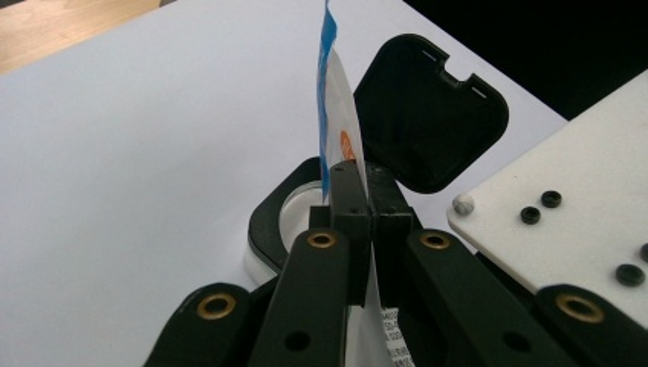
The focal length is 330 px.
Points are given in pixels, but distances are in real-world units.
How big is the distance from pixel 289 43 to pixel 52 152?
0.777 ft

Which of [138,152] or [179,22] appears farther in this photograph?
[179,22]

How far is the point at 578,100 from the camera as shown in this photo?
0.579 m

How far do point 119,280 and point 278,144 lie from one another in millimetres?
159

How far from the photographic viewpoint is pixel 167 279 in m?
0.227

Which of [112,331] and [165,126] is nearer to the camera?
[112,331]

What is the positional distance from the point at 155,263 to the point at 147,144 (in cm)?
9.9

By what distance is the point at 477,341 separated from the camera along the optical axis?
1.93 inches

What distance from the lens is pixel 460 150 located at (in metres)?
0.170

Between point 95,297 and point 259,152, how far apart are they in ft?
0.512

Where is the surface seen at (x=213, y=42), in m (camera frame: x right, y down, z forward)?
(-0.112, -0.143, 0.333)

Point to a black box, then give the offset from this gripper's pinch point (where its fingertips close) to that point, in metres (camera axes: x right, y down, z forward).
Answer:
(268,222), offset (-0.040, 0.019, 0.066)

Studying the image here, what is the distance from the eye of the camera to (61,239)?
0.730 ft

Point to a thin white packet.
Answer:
[336,115]

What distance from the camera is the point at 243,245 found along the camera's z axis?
250mm

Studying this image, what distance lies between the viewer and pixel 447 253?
2.82 inches

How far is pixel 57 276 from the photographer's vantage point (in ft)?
0.697

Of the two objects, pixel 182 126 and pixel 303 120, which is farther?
pixel 303 120

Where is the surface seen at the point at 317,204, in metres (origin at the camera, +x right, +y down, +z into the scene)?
(-0.004, 0.012, 0.200)
